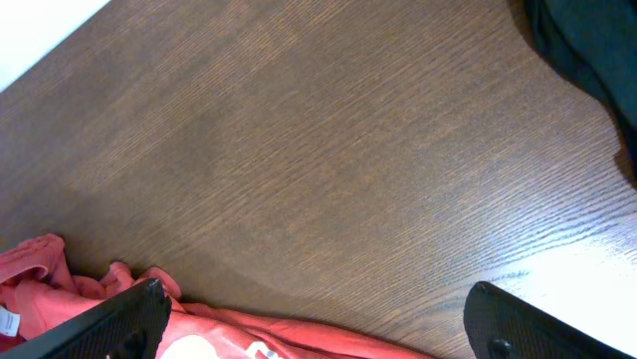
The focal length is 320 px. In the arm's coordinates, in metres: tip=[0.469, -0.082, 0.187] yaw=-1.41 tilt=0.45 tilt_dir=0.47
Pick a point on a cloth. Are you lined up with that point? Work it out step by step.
Cloth: at (47, 294)
Going straight down, the gripper lands at: (349, 218)
Gap right in the picture ≈ -0.267 m
Gap up in the picture ≈ -0.069 m
Picture right, in the arm's axes = (cos(yaw), sin(yaw)) = (cos(-1.41), sin(-1.41)) = (0.160, -0.987)
Picture up, in the arm's axes = (-sin(yaw), cos(yaw)) = (0.987, 0.160)
Move = gap right * picture right + gap up * picture up = -0.267 * (0.160, -0.987) + (-0.069) * (0.987, 0.160) = (-0.111, 0.252) m
New position = tip + move = (0.469, -0.082) + (-0.111, 0.252) = (0.358, 0.170) m
Length of the move = sqrt((-0.111)^2 + 0.252^2) = 0.275 m
Lined up (within 0.02 m)? 0.275 >= 0.02, so no
